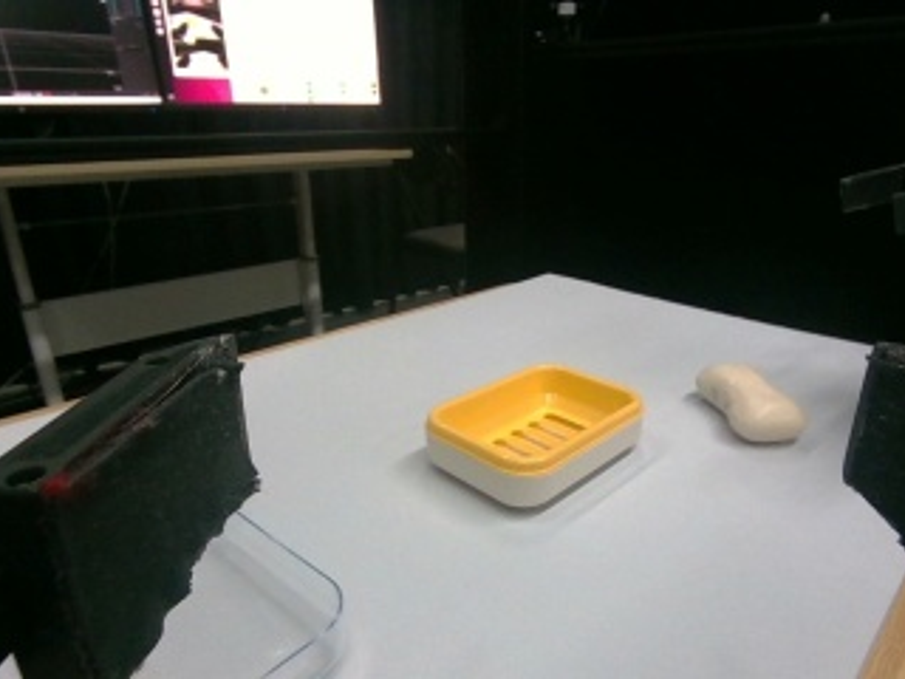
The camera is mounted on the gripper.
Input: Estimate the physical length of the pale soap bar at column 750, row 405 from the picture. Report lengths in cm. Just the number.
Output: 9
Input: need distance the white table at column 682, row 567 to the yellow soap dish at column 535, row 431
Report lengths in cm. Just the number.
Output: 14
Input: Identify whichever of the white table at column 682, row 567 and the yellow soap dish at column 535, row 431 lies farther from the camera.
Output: yellow soap dish
